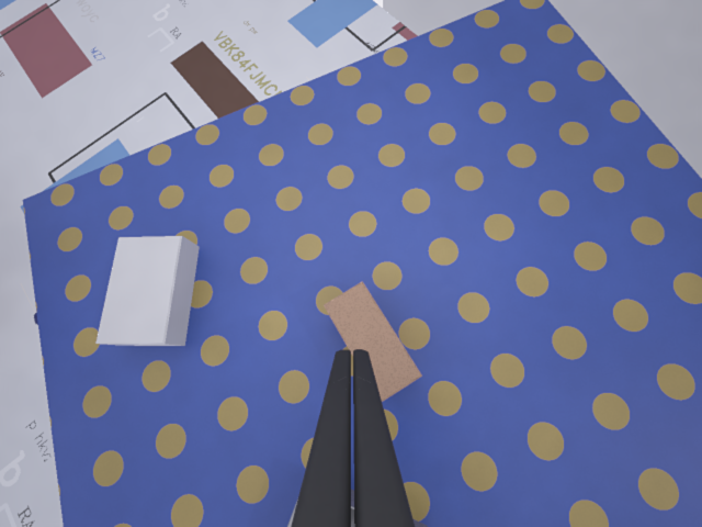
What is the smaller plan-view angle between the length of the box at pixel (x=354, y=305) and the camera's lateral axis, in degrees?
59

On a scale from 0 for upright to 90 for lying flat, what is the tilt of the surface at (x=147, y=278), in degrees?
90

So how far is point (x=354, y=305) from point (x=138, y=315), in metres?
0.114

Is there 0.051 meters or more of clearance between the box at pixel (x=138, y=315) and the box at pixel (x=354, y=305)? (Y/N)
Y

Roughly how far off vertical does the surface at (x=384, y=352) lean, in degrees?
90

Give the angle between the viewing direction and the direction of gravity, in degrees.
17

